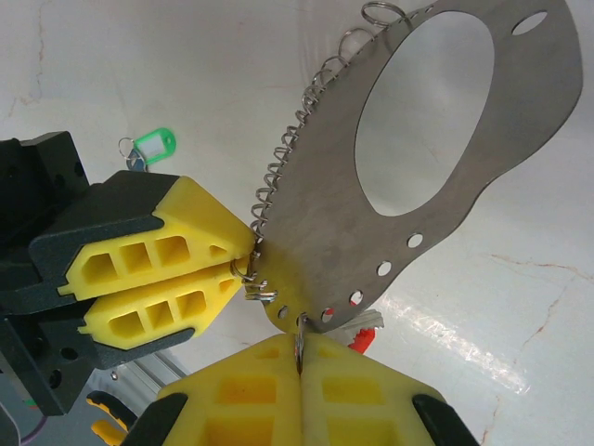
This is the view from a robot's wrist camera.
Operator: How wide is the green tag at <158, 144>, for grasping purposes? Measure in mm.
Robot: 23 millimetres
